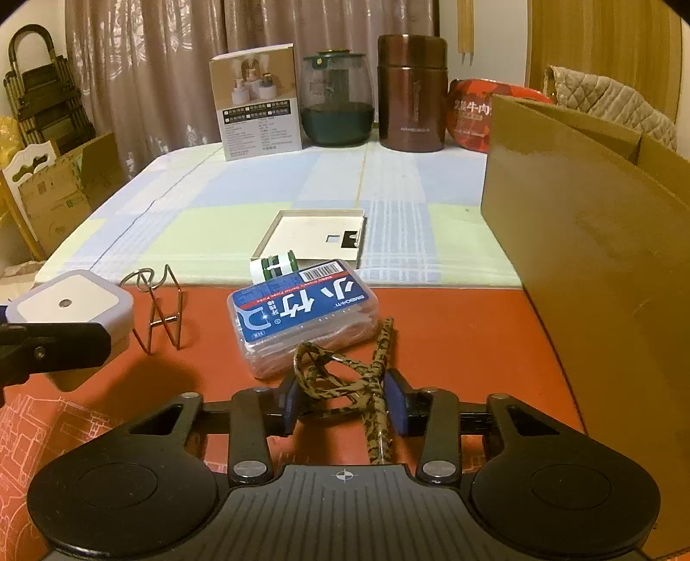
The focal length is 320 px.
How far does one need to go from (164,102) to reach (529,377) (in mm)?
1698

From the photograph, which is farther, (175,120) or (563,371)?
(175,120)

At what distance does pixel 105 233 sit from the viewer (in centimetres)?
34.2

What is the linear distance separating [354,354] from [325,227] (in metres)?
0.148

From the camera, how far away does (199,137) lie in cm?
129.3

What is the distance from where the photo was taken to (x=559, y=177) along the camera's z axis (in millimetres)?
152

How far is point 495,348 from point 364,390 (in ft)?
0.338

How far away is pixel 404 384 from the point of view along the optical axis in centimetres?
11.2

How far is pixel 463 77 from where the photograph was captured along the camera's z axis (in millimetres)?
789

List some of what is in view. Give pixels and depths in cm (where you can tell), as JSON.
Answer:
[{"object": "flat white tray", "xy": [315, 235], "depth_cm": 28.7}, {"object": "green-and-white roll", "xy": [274, 268], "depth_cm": 21.8}, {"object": "open cardboard box", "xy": [595, 242], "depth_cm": 12.7}, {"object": "blue-labelled clear plastic box", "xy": [302, 311]}, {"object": "carton", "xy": [259, 104], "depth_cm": 42.2}, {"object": "wire stand", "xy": [160, 311]}]

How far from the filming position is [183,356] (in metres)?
0.196

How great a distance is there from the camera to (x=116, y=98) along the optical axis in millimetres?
1087

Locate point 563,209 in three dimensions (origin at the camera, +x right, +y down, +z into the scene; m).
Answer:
(0.130, -0.054, 0.155)

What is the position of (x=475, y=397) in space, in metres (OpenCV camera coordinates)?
(0.073, 0.054, 0.164)

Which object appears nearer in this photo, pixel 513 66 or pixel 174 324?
pixel 174 324

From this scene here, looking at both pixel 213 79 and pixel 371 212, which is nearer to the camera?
pixel 371 212

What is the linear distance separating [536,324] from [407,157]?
13.15 inches

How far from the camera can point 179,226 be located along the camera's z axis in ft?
1.073
